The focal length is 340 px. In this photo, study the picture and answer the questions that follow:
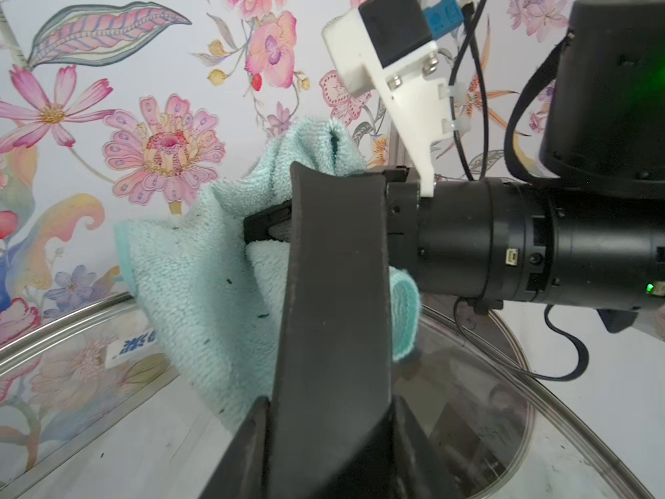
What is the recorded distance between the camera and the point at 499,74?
57.5 centimetres

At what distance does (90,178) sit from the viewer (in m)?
0.373

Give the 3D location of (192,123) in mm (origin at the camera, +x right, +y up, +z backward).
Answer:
(-183, 156, -431)

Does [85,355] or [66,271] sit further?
[85,355]

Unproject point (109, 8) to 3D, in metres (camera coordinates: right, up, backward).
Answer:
(-0.224, 0.226, -0.322)

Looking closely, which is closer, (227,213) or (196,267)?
(196,267)

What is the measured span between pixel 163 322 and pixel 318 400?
0.109 meters

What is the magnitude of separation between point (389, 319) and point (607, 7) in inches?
4.73

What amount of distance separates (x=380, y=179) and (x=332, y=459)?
81 millimetres

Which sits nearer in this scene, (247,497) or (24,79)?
(247,497)

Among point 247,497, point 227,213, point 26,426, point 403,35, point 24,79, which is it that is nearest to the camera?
point 247,497

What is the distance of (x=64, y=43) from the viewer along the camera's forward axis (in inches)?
12.17

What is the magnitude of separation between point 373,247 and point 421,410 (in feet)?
1.420

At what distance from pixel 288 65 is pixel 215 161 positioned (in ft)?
0.580

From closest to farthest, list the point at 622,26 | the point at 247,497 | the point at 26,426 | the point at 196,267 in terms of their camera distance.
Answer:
the point at 247,497 → the point at 622,26 → the point at 196,267 → the point at 26,426

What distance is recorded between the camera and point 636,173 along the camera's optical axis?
118mm

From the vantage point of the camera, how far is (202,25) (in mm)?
389

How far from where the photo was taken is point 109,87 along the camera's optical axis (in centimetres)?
35.0

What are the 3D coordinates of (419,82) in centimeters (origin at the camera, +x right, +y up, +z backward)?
(4.3, 7.8, -16.3)

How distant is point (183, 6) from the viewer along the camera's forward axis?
0.367 metres

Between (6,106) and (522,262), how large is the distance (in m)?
0.429

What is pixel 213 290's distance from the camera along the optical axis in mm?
178

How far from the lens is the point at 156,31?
35.9 cm
